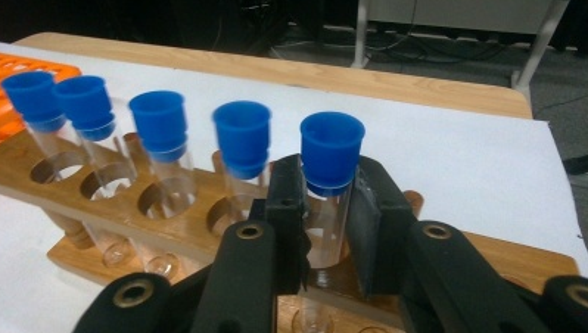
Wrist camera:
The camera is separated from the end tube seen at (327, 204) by 8.1 cm.
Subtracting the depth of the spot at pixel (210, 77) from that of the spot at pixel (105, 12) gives 101.2 cm.
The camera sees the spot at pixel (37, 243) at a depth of 21.4 cm.
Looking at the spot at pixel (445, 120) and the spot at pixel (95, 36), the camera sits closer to the spot at pixel (445, 120).
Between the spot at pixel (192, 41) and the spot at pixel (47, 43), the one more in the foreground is the spot at pixel (47, 43).
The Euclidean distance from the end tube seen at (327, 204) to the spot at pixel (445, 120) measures 25.0 cm.
